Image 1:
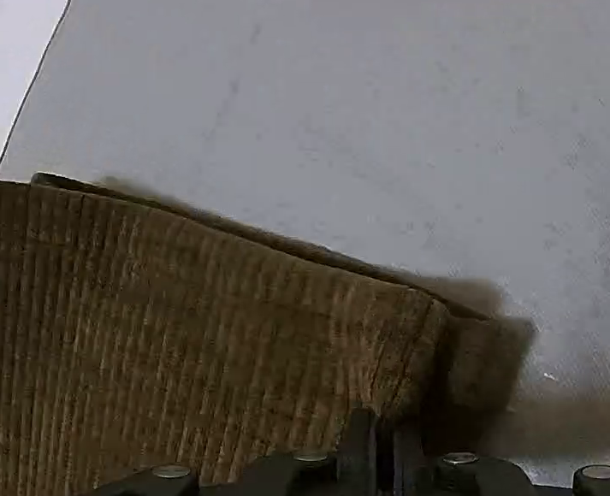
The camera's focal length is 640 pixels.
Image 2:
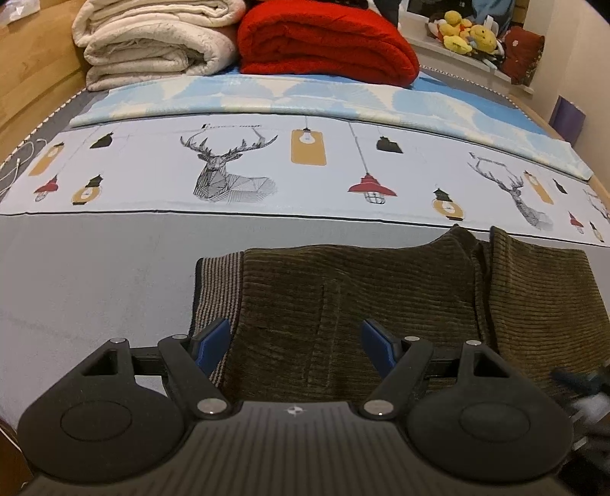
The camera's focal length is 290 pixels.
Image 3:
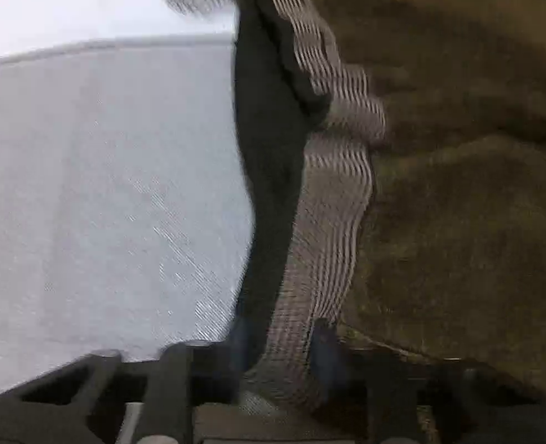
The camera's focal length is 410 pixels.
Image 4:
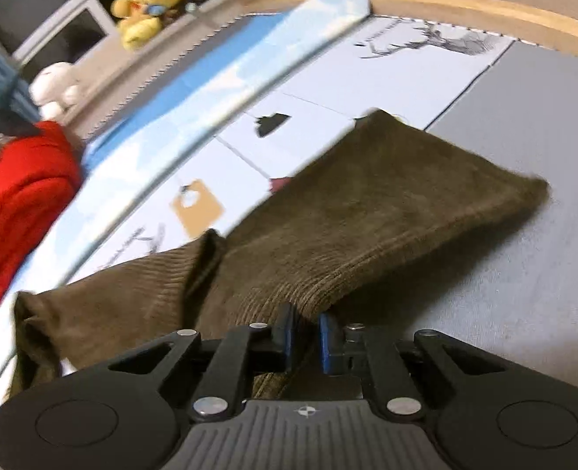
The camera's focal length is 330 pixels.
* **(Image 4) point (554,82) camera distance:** 0.268 m
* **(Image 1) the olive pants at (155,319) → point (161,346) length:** 0.009 m
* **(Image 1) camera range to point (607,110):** 0.184 m
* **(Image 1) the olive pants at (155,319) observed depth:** 0.204 m
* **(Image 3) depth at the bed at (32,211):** 0.198 m
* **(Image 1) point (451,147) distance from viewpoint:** 0.210 m
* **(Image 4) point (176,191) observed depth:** 0.485 m
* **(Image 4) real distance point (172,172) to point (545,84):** 0.568 m
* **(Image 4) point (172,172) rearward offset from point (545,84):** 0.256 m
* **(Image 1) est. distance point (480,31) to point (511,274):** 0.092 m
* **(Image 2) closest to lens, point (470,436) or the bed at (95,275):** point (470,436)
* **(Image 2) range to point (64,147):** 0.474 m
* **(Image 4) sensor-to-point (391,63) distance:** 0.429 m
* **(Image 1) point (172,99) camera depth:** 0.299 m
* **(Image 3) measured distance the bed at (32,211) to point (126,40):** 0.127 m
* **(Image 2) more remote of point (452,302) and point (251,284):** point (452,302)
